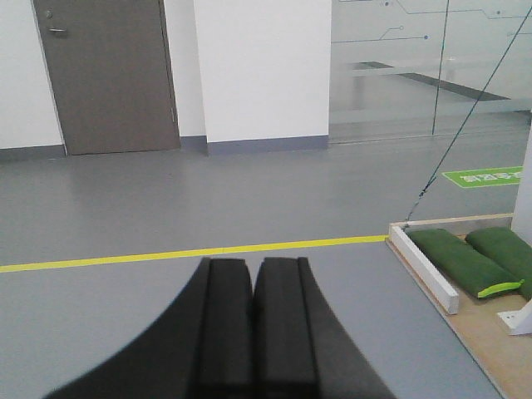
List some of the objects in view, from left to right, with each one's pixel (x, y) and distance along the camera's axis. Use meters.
brown door: [107, 61], 3.105 m
dark green cushion: [476, 273], 1.463 m
dark green cushion: [500, 244], 1.628 m

